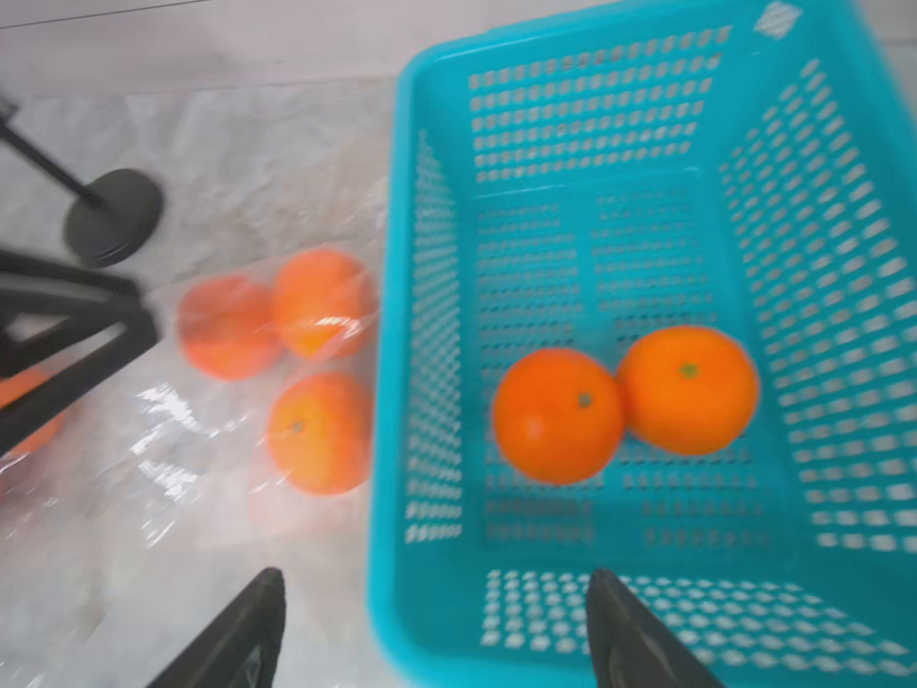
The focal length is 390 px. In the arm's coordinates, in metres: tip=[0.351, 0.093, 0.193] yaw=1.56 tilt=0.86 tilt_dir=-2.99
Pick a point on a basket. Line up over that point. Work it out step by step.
Basket: at (653, 165)
Spot straight below the gripper: (489, 543)
Gap right in the image ≈ 0.150 m
Gap up in the image ≈ 0.276 m
Image right, in the arm's axes = (cos(yaw), sin(yaw)) = (cos(1.56), sin(1.56)) = (0.011, 1.000)
Image up, in the arm's axes = (-sin(yaw), cos(yaw)) = (-1.000, 0.011)
Move = gap right · image right + gap up · image up = 0.150 · (0.011, 1.000) + 0.276 · (-1.000, 0.011) = (-0.274, 0.153) m
Goal = tip + move = (0.351, 0.093) + (-0.274, 0.153) = (0.077, 0.246) m
Distance to move = √((-0.274)² + 0.153²) = 0.314 m
Lined up before moving (within 0.02 m)? 0.314 ≥ 0.02, so no
